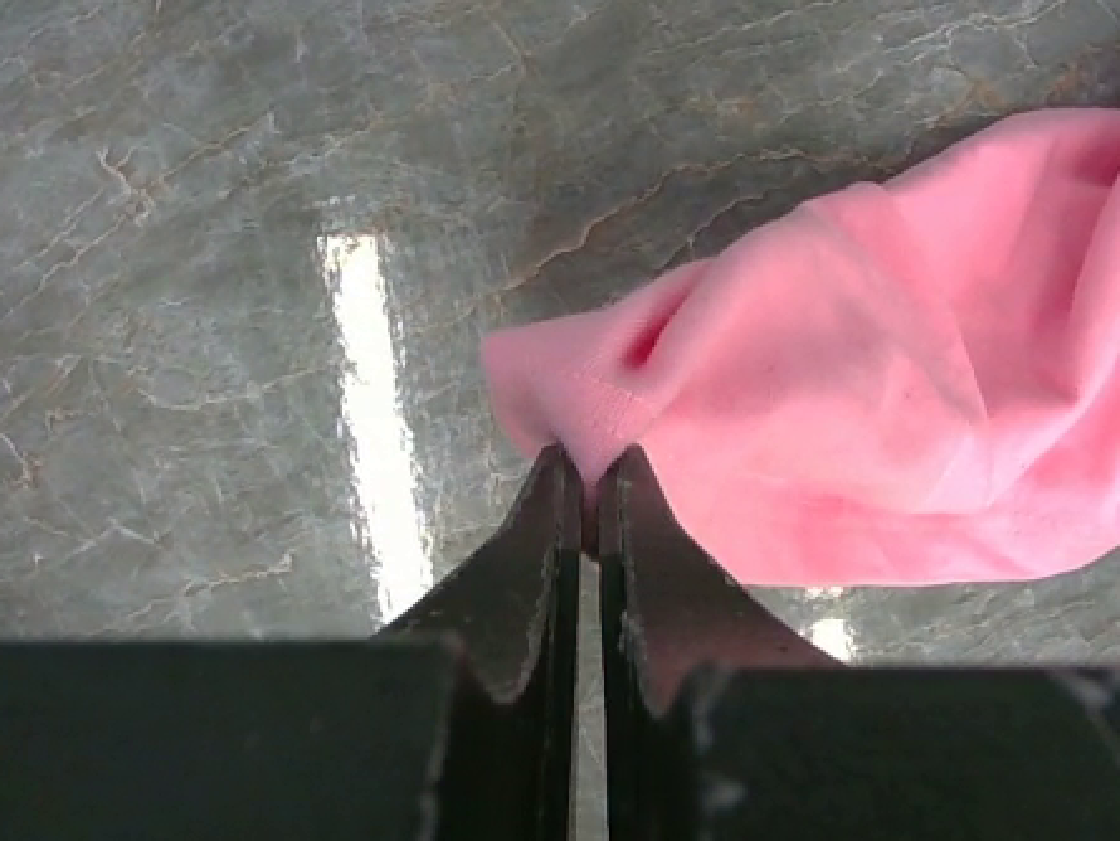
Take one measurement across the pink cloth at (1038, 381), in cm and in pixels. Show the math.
Actual size ≈ 12.5 cm
Edge pixels: (937, 157), (1112, 544)
Size in the image = √((1112 − 937)² + (544 − 157)²) = 425 px
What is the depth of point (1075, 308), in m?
0.273
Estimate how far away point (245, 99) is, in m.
0.282
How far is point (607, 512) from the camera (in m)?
0.116
